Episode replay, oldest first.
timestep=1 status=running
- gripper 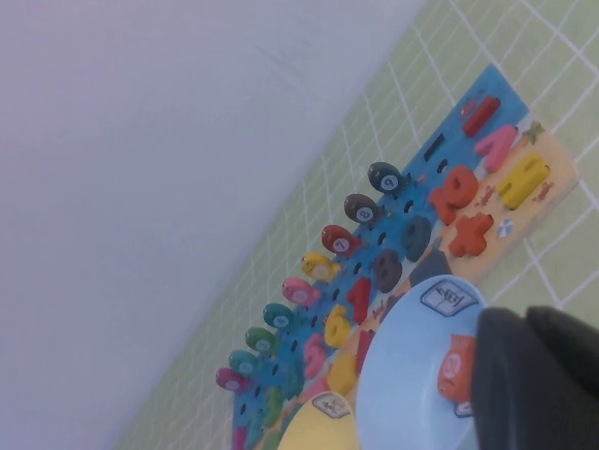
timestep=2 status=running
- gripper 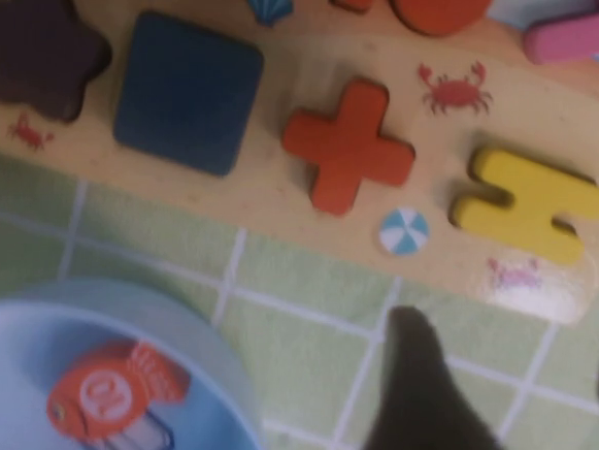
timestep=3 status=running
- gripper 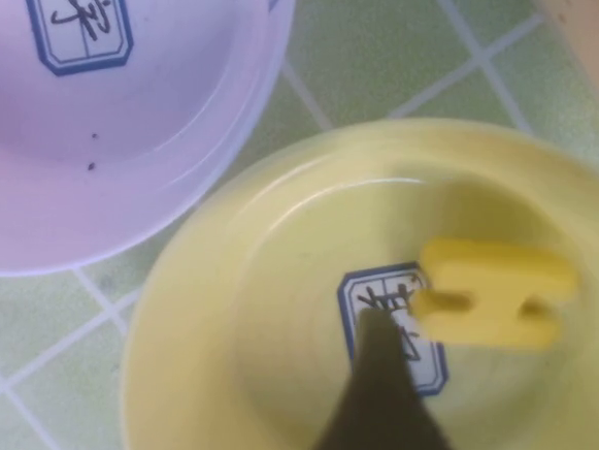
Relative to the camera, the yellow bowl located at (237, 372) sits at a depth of 7 inches.
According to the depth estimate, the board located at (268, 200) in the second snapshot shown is 7 inches from the camera.
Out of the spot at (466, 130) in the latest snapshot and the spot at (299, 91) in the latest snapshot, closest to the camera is the spot at (466, 130) in the latest snapshot.
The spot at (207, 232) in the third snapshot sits 6 inches from the camera.
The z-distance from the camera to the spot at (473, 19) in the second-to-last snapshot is 6 inches.
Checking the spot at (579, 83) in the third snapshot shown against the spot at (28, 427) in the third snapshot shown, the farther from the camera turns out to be the spot at (28, 427) in the third snapshot shown.
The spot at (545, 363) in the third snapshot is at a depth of 7 inches.
